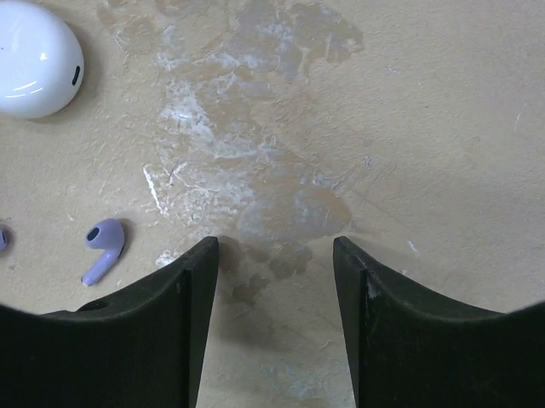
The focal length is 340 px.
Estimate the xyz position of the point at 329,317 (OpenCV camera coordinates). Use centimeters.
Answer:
(2.4, 5.0, 15.3)

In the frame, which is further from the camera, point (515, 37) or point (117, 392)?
point (515, 37)

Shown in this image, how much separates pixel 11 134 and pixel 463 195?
0.215 meters

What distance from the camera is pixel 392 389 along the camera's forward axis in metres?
0.077

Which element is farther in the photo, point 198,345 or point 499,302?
point 499,302

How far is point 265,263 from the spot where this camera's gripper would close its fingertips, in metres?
0.012

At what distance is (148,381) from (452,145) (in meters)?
0.154

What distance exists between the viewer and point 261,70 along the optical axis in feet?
0.515

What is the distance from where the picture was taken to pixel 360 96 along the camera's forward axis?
6.16 inches

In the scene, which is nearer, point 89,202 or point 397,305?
point 397,305

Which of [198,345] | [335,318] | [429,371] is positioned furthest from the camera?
[335,318]

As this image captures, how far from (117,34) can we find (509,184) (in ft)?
0.651

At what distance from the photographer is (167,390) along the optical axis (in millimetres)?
82

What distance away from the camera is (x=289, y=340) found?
153 millimetres

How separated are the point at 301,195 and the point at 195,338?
7.7cm

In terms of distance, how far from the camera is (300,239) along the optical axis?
0.155 m

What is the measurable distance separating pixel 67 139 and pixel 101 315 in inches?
4.91

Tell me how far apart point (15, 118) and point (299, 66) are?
136 mm

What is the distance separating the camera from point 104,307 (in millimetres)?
73

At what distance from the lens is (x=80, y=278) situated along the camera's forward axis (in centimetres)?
15.4

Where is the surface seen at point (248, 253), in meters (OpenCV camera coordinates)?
(-0.014, 0.021, 0.154)

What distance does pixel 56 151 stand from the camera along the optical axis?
0.156m

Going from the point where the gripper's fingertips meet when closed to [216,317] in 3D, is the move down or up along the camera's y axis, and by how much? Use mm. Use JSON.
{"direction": "down", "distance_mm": 34}

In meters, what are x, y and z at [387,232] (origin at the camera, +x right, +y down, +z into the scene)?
(0.050, 0.011, 0.155)

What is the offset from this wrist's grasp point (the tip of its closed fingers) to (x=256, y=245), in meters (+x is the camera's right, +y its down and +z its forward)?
(-0.009, 0.001, 0.005)

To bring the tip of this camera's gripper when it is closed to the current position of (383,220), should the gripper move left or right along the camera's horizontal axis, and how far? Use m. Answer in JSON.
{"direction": "right", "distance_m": 0.050}

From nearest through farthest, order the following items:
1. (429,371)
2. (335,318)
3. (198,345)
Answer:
(429,371) < (198,345) < (335,318)
